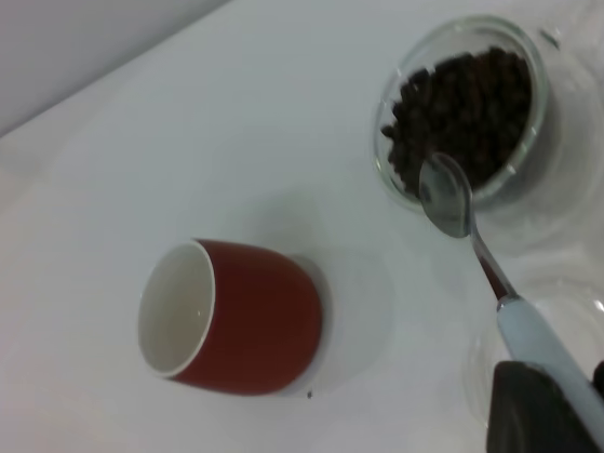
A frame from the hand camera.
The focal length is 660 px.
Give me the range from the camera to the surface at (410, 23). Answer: 41.9 cm
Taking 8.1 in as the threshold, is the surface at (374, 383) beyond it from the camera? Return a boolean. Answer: True
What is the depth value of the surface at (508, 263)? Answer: 33.5 cm
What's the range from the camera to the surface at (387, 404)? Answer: 36.6 cm
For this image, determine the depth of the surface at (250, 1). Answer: 55.3 cm
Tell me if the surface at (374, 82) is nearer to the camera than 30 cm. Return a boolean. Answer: False
